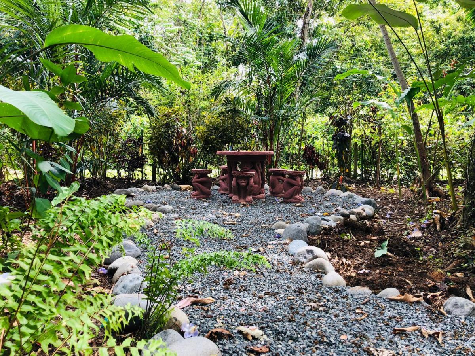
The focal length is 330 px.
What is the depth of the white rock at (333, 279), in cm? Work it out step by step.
Opposite edges: (322, 282), (345, 281)
Real size: about 15.0 cm
Size in the image = sqrt((345 - 322)^2 + (282 - 281)^2) = 23 px
Distance from the camera = focal length * real size / size in the image = 330 * 15.0 / 23 = 215.2 cm
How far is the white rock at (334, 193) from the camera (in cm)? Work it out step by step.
Opposite edges: (325, 193), (343, 192)
Real size: about 30.4 cm
Size in the image = sqrt((343 - 325)^2 + (193 - 192)^2) = 18 px
Distance from the camera = focal length * real size / size in the image = 330 * 30.4 / 18 = 557.3 cm
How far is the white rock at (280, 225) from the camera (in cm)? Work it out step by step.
Opposite edges: (272, 225), (288, 224)
Real size: about 16.5 cm
Size in the image = sqrt((288 - 272)^2 + (225 - 224)^2) = 16 px
Distance from the camera = focal length * real size / size in the image = 330 * 16.5 / 16 = 340.3 cm
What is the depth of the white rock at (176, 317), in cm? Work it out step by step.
Opposite edges: (174, 305), (168, 329)
Real size: about 10.6 cm
Size in the image = sqrt((174 - 168)^2 + (329 - 305)^2) = 25 px
Distance from the camera = focal length * real size / size in the image = 330 * 10.6 / 25 = 139.9 cm
